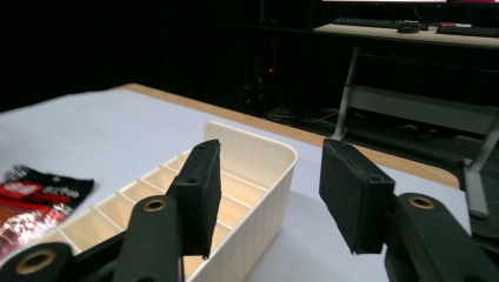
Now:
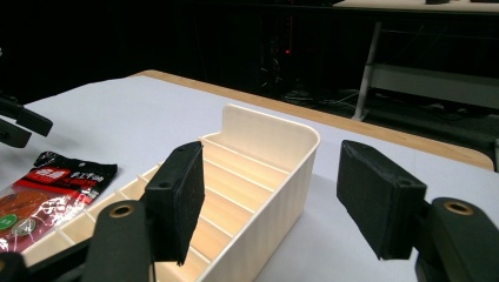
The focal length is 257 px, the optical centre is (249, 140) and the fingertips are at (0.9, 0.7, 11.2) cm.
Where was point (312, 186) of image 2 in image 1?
[290, 203]
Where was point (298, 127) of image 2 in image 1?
[277, 145]
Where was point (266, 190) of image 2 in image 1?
[244, 207]
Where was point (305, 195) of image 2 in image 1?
[283, 212]
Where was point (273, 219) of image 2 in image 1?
[251, 235]
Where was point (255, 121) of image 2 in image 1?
[236, 138]
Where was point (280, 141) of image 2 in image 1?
[259, 158]
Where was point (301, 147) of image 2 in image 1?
[280, 165]
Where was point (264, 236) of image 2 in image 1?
[242, 253]
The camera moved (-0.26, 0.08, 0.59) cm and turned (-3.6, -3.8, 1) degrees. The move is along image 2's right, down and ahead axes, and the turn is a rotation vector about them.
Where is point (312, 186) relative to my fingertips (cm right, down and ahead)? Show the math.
Match in image 1: (290, 203)
Lens distortion: small
Without the rotation = (290, 203) rotated by (3.6, 3.8, -1) degrees = (308, 186)
Disparity in x = 308 - 312 = -4 px, too small to triangulate
Depth ≈ 31.1 cm
Right of the camera = (x - centre x) × depth / focal length = (312 - 249) × 31.1 / 257 = 7.6 cm
Down from the camera = (y - centre y) × depth / focal length = (186 - 140) × 31.1 / 257 = 5.6 cm
From the fingertips = (right, down, depth) - fingertips = (7.6, 5.6, 31.1) - (0.9, 0.7, 11.2) = (6.7, 4.9, 19.9) cm
Between the fingers? no
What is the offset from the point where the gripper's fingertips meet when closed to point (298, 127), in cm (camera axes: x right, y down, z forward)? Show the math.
Match in image 1: (277, 145)
Lens distortion: small
Without the rotation = (277, 145) rotated by (3.6, 3.8, -1) degrees = (294, 128)
Disparity in x = 294 - 298 = -4 px, too small to triangulate
Depth ≈ 24.8 cm
Right of the camera = (x - centre x) × depth / focal length = (298 - 249) × 24.8 / 257 = 4.7 cm
Down from the camera = (y - centre y) × depth / focal length = (127 - 140) × 24.8 / 257 = -1.3 cm
From the fingertips = (right, down, depth) - fingertips = (4.7, -1.3, 24.8) - (0.9, 0.7, 11.2) = (3.8, -2.0, 13.6) cm
Between the fingers? no
